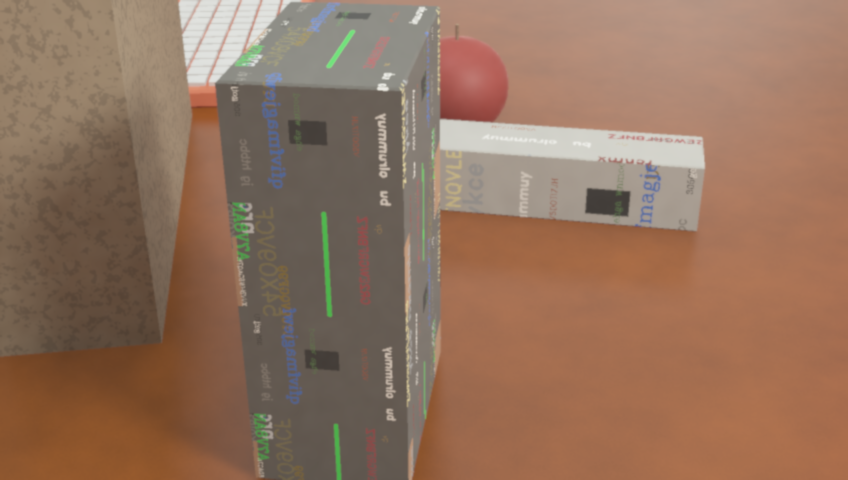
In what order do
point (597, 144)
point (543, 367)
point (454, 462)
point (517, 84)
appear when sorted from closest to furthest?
point (454, 462)
point (543, 367)
point (597, 144)
point (517, 84)

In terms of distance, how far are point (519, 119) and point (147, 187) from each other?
333 millimetres

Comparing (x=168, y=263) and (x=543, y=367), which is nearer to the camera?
(x=543, y=367)

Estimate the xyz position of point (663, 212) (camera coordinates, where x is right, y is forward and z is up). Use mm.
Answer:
(136, 601, 16)

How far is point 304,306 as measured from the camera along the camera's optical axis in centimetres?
37.8

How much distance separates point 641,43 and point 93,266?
57.5 centimetres

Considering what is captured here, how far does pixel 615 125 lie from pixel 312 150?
435mm

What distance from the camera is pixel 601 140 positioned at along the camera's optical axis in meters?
0.618

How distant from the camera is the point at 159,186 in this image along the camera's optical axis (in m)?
0.543

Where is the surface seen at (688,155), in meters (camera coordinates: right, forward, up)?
(0.149, 0.598, 0.048)

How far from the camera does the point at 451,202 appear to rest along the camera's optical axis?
2.049ft

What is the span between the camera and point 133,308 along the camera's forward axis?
49.5cm

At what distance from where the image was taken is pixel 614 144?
0.613 metres

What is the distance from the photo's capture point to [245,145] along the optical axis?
0.351 metres

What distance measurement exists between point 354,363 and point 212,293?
18.1cm

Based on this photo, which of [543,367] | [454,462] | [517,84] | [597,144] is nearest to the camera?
[454,462]

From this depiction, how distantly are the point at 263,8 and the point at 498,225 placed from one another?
0.439m

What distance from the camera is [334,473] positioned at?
0.412 metres

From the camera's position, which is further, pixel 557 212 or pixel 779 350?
pixel 557 212

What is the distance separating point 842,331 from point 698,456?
129 millimetres

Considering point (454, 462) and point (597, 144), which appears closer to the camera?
point (454, 462)

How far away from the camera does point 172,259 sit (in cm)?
57.7

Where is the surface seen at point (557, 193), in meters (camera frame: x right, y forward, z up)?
(0.077, 0.608, 0.027)
